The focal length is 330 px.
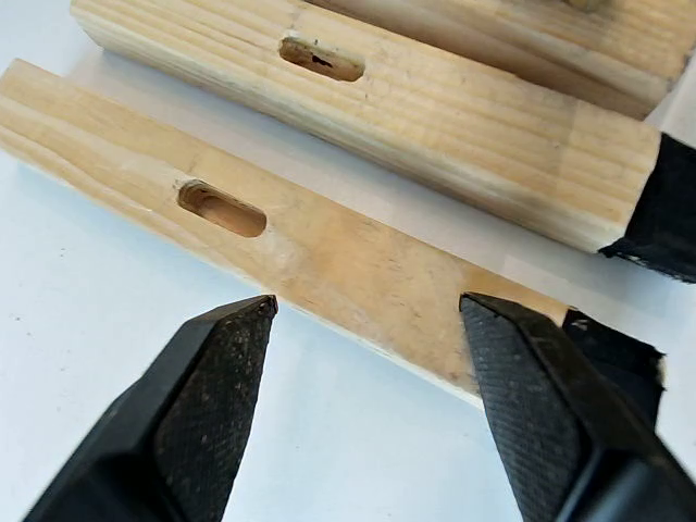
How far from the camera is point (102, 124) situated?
122 millimetres

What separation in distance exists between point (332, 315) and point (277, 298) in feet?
0.061

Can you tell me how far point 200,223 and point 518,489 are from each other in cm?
11.4

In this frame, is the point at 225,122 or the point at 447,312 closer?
the point at 447,312

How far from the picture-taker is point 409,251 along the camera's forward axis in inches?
4.07

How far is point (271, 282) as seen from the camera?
0.342 feet

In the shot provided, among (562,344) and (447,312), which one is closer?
(562,344)

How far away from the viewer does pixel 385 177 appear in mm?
132

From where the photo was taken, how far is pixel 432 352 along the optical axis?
9.9 centimetres

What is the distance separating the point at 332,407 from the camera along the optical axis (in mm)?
116

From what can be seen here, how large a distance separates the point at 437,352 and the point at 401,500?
0.051 metres

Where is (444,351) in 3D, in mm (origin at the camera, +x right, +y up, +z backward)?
(26, -21, -98)

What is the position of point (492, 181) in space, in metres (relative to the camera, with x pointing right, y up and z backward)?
(0.043, 0.032, -0.106)

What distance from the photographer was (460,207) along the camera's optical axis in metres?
0.126

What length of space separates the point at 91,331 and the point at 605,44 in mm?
206

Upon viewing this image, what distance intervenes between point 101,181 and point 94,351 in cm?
6.5

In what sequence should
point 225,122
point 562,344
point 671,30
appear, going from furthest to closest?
1. point 225,122
2. point 671,30
3. point 562,344

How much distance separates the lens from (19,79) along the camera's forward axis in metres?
0.127

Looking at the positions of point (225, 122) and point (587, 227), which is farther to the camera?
point (225, 122)

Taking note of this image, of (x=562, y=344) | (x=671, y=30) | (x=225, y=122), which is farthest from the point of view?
(x=225, y=122)

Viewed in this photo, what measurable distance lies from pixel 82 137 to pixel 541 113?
16.2cm

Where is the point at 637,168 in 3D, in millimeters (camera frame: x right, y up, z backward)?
(86, 35, -100)

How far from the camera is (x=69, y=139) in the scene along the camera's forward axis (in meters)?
0.122
